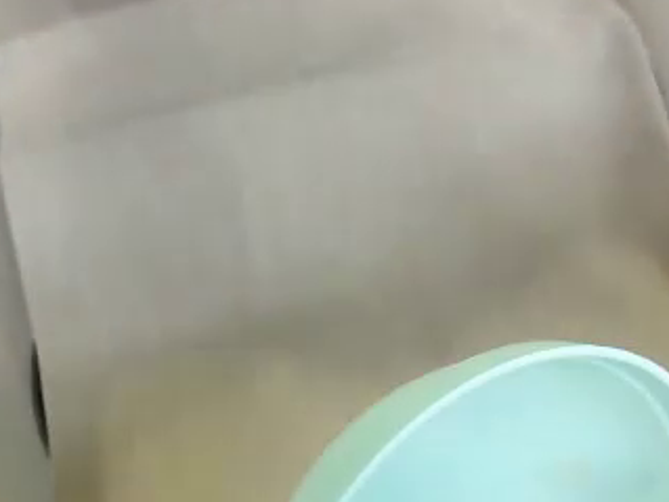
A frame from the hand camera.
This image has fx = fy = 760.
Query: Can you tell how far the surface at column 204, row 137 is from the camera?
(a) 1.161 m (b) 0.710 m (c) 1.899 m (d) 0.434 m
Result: (d) 0.434 m
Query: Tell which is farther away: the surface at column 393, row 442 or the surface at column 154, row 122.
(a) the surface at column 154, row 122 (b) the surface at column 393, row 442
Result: (a) the surface at column 154, row 122
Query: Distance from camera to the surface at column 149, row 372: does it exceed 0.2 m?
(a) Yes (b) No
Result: (a) Yes
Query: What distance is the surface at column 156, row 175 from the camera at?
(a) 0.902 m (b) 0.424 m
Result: (b) 0.424 m
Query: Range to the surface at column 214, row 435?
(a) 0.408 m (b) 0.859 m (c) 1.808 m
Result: (a) 0.408 m
